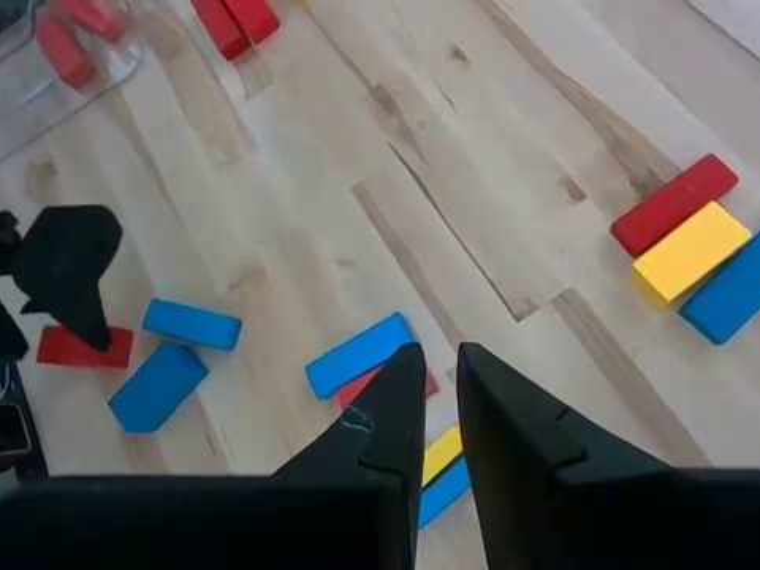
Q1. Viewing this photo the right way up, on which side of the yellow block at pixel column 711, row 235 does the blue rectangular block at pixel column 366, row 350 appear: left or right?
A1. left

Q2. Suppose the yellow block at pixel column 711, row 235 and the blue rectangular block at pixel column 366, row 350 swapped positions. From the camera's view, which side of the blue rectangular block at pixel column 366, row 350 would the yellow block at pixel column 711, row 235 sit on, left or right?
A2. left

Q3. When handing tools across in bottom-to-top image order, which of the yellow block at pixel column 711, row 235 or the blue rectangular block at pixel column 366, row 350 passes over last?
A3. the yellow block

